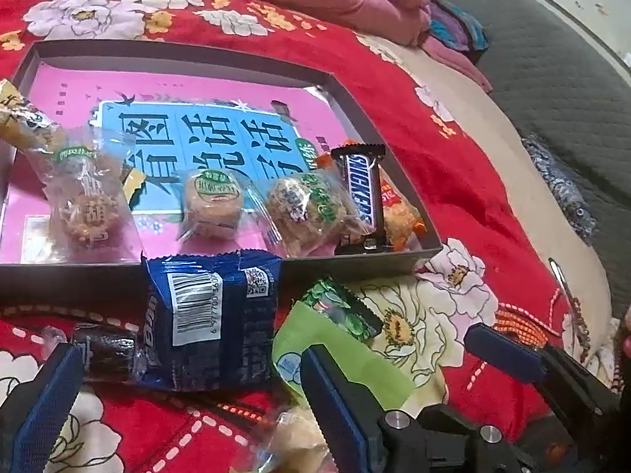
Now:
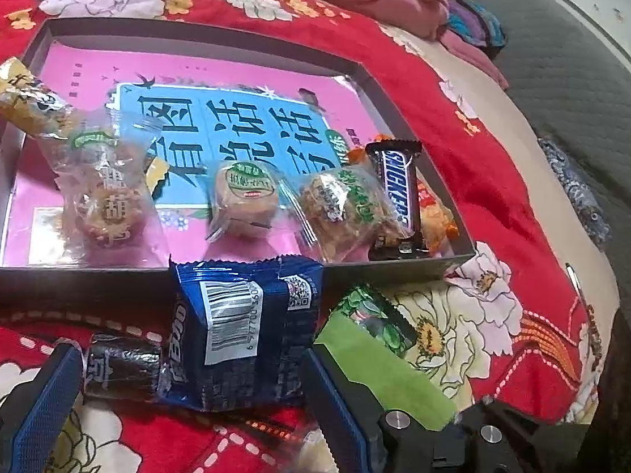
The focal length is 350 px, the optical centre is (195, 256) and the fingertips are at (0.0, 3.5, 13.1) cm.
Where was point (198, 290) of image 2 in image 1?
[165, 280]
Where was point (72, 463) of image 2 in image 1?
[58, 440]
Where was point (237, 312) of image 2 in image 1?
[200, 298]
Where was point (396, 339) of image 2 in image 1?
[359, 327]
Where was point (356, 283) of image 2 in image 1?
[319, 277]
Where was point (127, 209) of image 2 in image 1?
[105, 213]
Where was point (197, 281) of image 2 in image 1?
[165, 273]
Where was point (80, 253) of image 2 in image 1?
[65, 253]
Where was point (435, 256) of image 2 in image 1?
[402, 251]
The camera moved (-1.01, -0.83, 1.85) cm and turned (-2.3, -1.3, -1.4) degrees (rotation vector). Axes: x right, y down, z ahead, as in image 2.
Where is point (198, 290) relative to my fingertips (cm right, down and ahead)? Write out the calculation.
In image 1: (165, 280)
Lens distortion: small
Corrected for the turn = (165, 280) rotated by (2.3, 1.3, 1.4) degrees = (173, 265)
Disparity in x = 173 - 198 = -25 px
Pixels from centre = 173 - 195 = -22 px
Depth = (focal length * move right - pixels from centre * move ahead) / disparity = (350 * (-1.01) - (-22) * 1.85) / (-25) = (-353.5 - (-40.7)) / (-25) = -312.8 / (-25) = 12.5 cm
Right of the camera = (x - centre x) * depth / focal length = (198 - 195) * 12.5 / 350 = 0.1 cm
Down from the camera = (y - centre y) * depth / focal length = (290 - 256) * 12.5 / 350 = 1.2 cm
From the fingertips = (right, down, depth) - fingertips = (0.1, 1.2, 12.5) - (0.0, 3.5, 13.1) = (0.1, -2.3, -0.6) cm
Would the fingertips close on that exact spot? no
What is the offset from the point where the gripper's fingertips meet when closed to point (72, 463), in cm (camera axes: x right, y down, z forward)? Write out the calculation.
In image 1: (58, 440)
Lens distortion: too large to triangulate
Depth: about 11.5 cm
Right of the camera: about -4.8 cm
Down from the camera: about 8.2 cm
From the fingertips = (right, down, depth) - fingertips = (-4.8, 8.2, 11.5) - (0.0, 3.5, 13.1) = (-4.8, 4.7, -1.6) cm
Would the fingertips close on that exact spot? no
